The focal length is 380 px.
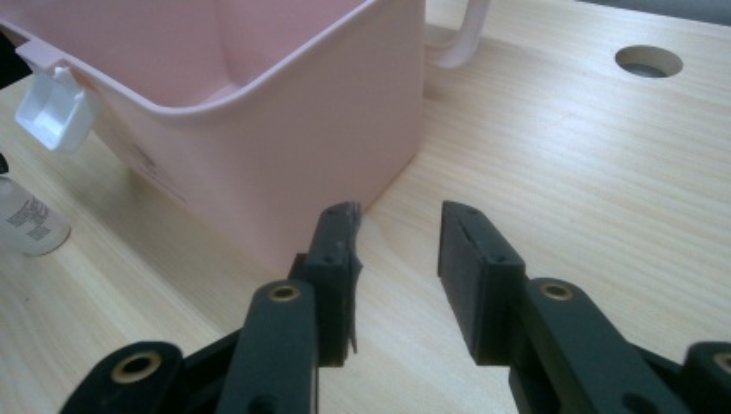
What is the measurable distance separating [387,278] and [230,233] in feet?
0.309

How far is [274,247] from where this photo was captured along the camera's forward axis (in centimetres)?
19.7

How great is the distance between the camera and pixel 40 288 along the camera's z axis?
0.243m

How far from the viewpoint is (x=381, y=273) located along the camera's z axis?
223 millimetres

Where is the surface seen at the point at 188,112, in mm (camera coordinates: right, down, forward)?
(-58, -31, 123)

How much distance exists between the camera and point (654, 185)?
239mm

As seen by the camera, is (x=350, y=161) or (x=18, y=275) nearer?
(x=350, y=161)

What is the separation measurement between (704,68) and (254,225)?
1.214 feet

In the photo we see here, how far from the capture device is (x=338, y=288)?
75 mm

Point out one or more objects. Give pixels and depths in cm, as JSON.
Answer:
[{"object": "pink box", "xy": [259, 130], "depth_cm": 14.2}]

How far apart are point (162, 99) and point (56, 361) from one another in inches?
8.18

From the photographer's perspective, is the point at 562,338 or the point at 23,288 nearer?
the point at 562,338

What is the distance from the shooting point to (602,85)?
0.303 m

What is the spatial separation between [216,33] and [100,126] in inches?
5.75

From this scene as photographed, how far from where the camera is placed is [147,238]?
258 millimetres

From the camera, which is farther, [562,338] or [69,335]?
[69,335]

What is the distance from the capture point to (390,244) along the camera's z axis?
9.21 inches

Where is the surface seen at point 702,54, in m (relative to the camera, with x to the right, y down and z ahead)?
(0.282, -0.128, 0.312)
